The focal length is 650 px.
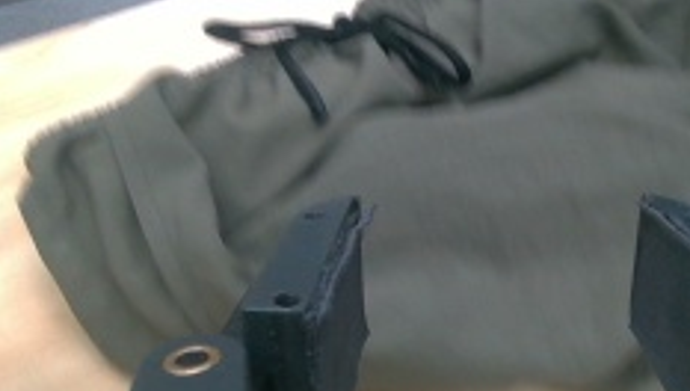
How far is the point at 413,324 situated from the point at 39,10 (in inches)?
59.99

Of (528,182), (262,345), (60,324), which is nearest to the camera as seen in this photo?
(262,345)

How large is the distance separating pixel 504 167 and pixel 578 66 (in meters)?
0.115

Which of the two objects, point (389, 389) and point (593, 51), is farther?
point (593, 51)

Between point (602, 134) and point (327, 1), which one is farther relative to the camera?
point (327, 1)

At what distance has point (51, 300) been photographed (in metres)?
0.261

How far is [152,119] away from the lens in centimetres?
25.3

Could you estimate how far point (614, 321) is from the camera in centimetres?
21.0

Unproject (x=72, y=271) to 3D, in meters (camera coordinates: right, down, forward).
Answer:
(-0.094, 0.027, 0.239)

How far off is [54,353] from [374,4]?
0.243 m

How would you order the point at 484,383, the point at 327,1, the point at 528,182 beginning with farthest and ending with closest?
the point at 327,1 → the point at 528,182 → the point at 484,383

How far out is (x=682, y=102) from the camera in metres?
0.267

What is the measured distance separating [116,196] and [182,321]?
5.3 cm

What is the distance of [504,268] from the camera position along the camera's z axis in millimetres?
221

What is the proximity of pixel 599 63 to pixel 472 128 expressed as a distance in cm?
11.5

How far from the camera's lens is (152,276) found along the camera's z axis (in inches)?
8.78

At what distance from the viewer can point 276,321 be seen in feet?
0.258

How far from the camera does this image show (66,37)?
1.261ft

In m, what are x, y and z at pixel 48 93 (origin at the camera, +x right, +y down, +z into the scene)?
(-0.148, -0.052, 0.349)

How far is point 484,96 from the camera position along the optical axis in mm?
309

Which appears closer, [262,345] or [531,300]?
[262,345]

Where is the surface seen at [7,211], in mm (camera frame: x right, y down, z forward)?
(-141, 7, 293)

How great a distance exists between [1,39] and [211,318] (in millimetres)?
1412
